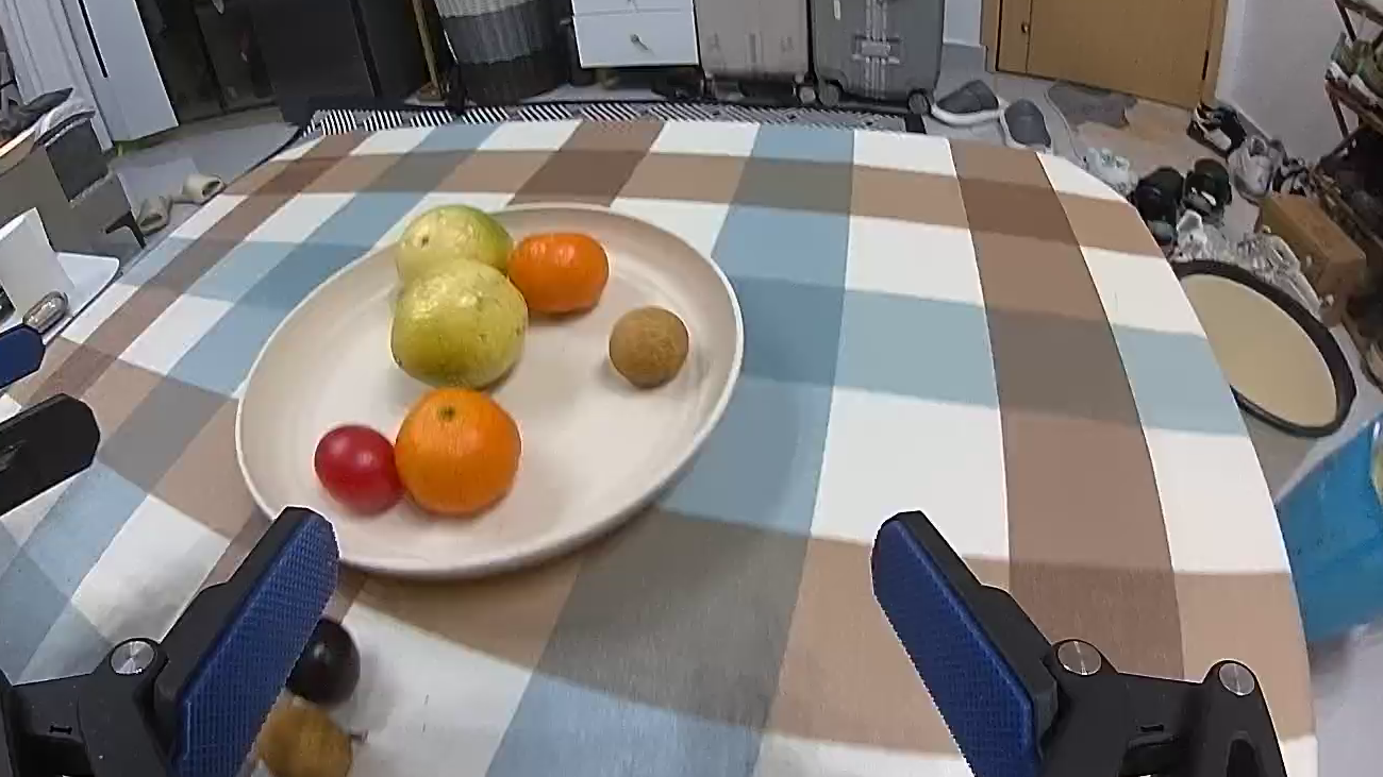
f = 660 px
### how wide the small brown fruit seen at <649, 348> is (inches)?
Roughly 1.2 inches

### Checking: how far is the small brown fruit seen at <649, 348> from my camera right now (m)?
Roughly 0.236 metres

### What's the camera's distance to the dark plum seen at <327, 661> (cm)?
Roughly 15.6 centimetres

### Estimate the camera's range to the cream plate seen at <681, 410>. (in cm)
Roughly 23.3 centimetres

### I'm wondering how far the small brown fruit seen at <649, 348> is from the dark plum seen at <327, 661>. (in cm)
Roughly 15.1 centimetres

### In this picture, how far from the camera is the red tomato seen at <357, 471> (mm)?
Roughly 203 millimetres

